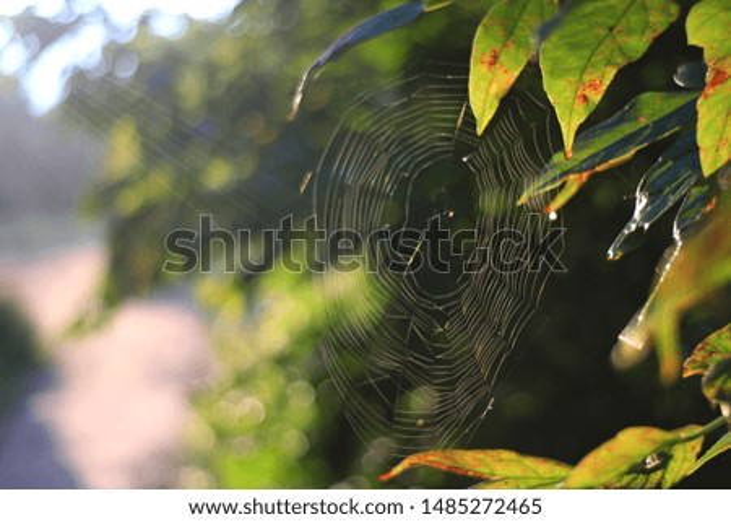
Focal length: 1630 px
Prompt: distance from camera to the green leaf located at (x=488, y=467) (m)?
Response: From the lens, the green leaf located at (x=488, y=467) is about 0.779 m away.

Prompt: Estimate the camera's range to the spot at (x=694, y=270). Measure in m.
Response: The spot at (x=694, y=270) has a depth from the camera of 0.707 m.

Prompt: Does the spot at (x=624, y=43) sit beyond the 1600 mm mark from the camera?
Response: No.

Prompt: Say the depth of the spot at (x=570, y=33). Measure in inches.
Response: The spot at (x=570, y=33) is at a depth of 28.8 in.

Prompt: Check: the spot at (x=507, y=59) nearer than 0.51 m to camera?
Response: No.

